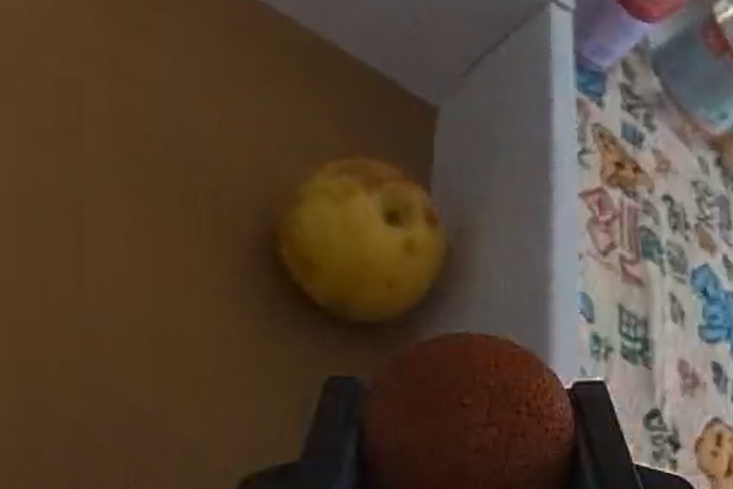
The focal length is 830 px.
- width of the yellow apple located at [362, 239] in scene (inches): 2.5
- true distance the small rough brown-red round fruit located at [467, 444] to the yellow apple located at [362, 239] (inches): 8.2
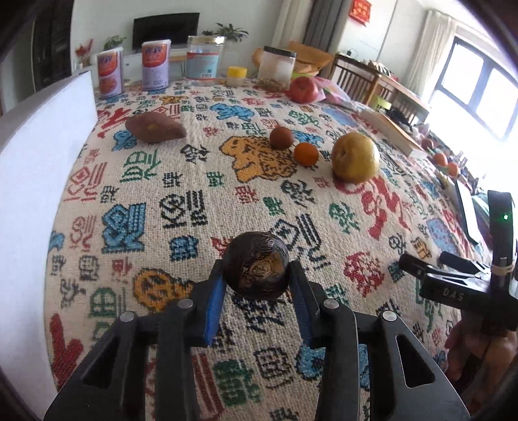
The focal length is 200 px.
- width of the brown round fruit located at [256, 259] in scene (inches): 1.4
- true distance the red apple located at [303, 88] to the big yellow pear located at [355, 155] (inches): 10.8
